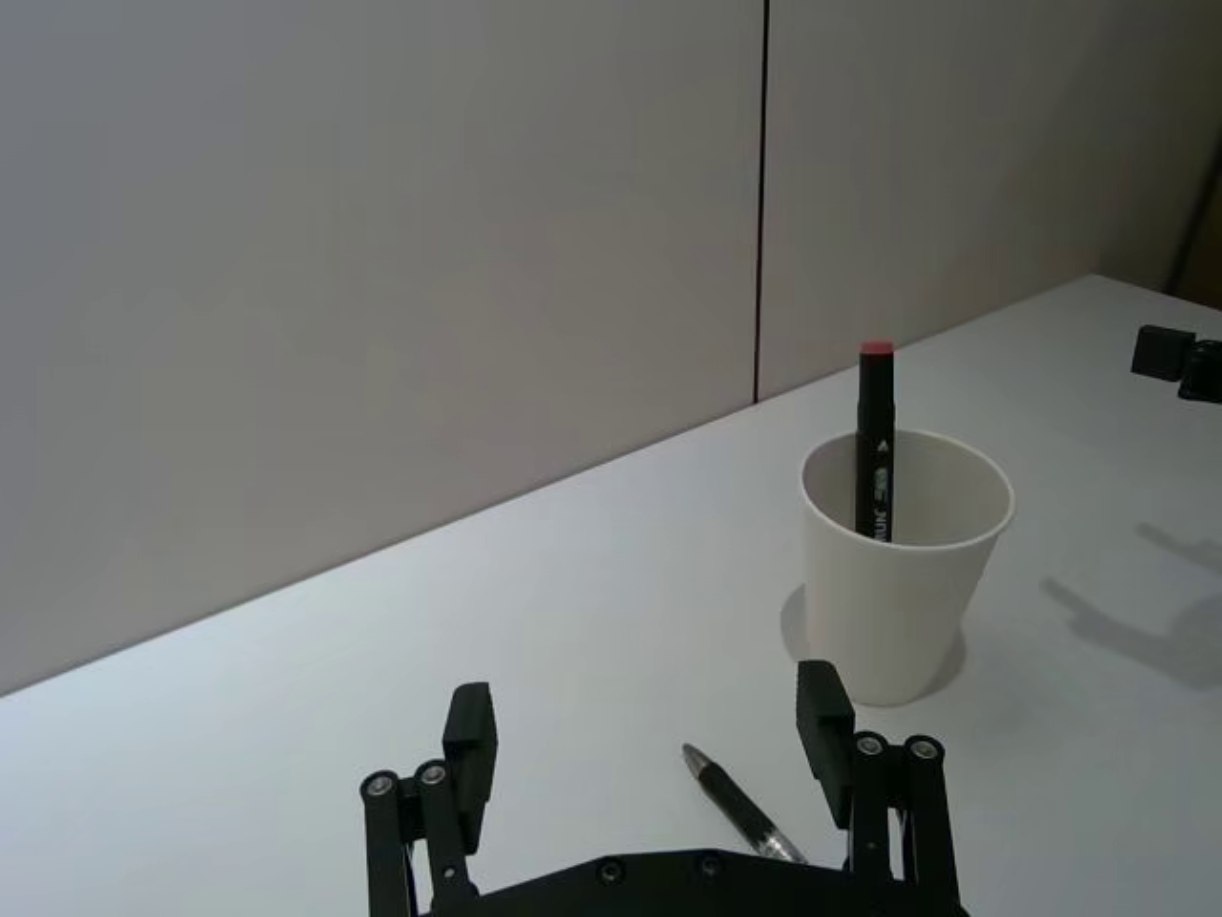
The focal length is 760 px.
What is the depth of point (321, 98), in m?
0.349
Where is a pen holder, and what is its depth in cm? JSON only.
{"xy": [884, 600], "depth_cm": 30.5}
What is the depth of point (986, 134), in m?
0.579
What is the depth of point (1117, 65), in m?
0.614
